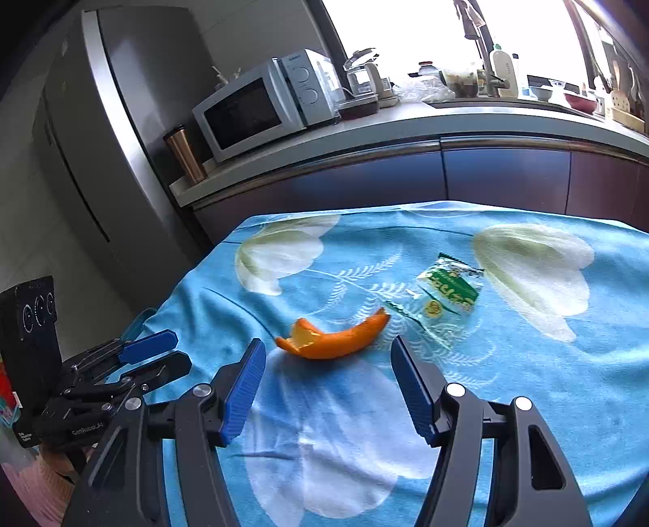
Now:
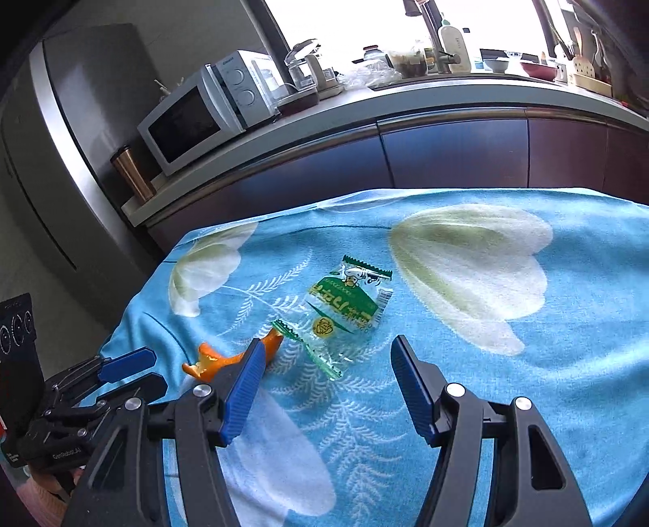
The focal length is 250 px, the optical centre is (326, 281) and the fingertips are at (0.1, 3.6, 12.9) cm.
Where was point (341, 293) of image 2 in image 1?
[447, 282]
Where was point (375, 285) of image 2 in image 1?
[474, 277]
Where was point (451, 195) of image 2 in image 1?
[518, 215]
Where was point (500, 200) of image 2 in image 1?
[555, 223]
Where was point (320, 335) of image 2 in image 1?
[431, 315]
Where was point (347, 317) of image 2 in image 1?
[453, 302]
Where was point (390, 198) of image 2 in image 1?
[469, 210]
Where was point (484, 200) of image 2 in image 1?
[543, 222]
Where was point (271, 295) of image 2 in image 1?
[366, 281]
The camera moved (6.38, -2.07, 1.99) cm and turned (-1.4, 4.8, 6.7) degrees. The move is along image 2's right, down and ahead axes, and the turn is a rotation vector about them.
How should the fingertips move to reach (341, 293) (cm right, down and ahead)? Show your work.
Match in image 1: (447, 282)
Lens distortion: too large to triangulate
Depth ≈ 15.2 cm
Right of the camera = (x - centre x) * depth / focal length = (341 - 326) * 15.2 / 250 = 0.9 cm
Down from the camera = (y - centre y) * depth / focal length = (293 - 281) * 15.2 / 250 = 0.7 cm
From the fingertips = (right, down, depth) - fingertips = (0.9, 0.7, 15.2) - (0.1, 3.6, 12.9) = (0.8, -2.9, 2.3) cm
Between the fingers? no
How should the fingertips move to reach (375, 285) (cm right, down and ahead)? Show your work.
Match in image 1: (474, 277)
Lens distortion: too large to triangulate
Depth ≈ 14.9 cm
Right of the camera = (x - centre x) * depth / focal length = (375 - 326) * 14.9 / 250 = 2.9 cm
Down from the camera = (y - centre y) * depth / focal length = (285 - 281) * 14.9 / 250 = 0.2 cm
From the fingertips = (right, down, depth) - fingertips = (2.9, 0.2, 14.9) - (0.1, 3.6, 12.9) = (2.8, -3.4, 2.0) cm
Between the fingers? no
